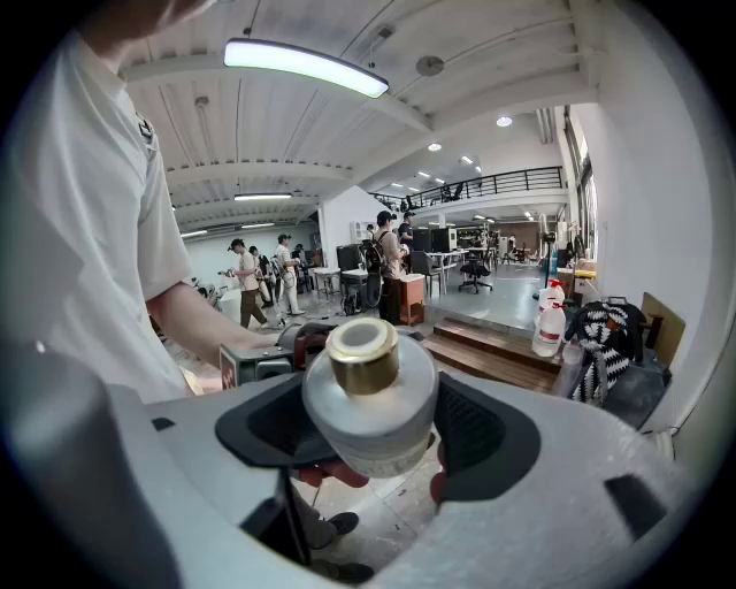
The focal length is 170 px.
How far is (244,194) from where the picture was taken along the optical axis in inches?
112.69

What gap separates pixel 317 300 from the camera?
14.825 feet

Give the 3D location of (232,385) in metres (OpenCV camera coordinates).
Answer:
(-0.125, 0.086, 0.122)

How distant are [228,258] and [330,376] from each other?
7089 millimetres

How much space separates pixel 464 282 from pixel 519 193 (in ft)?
16.242

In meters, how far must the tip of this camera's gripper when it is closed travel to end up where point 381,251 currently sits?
2.356

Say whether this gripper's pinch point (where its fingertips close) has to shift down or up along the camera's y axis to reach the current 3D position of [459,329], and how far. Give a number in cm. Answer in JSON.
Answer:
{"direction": "down", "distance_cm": 44.9}

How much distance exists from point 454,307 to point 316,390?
288.5 centimetres

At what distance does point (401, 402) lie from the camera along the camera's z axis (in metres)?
0.060

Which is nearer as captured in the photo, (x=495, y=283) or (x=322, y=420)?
(x=322, y=420)

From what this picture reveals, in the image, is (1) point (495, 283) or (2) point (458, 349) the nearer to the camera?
(2) point (458, 349)

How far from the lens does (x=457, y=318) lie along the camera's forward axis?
7.820 ft

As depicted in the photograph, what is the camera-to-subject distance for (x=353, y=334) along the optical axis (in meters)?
0.068

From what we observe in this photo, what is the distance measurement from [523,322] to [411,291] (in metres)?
1.625

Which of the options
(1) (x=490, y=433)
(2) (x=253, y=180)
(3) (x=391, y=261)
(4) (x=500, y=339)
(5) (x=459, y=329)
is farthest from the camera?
(2) (x=253, y=180)

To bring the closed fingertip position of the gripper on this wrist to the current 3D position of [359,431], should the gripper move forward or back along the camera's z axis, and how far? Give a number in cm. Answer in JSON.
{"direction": "back", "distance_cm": 5.2}

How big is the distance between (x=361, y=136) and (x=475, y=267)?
3.151 m

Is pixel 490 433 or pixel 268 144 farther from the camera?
pixel 268 144

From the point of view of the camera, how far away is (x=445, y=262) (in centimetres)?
383.1

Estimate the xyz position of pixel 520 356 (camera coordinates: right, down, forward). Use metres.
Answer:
(1.546, 0.665, 1.394)

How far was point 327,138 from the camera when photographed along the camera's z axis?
2076 millimetres

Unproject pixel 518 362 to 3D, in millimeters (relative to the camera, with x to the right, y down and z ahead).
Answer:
(1532, 741, 1399)

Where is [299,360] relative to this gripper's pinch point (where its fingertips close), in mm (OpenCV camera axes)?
(-64, 17, 56)

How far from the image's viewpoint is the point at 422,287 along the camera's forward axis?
273.4 centimetres

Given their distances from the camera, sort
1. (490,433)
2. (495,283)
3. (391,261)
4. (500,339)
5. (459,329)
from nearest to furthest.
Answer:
(490,433), (500,339), (459,329), (391,261), (495,283)

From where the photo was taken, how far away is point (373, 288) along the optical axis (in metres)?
2.526

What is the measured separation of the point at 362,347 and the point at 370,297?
251.3 cm
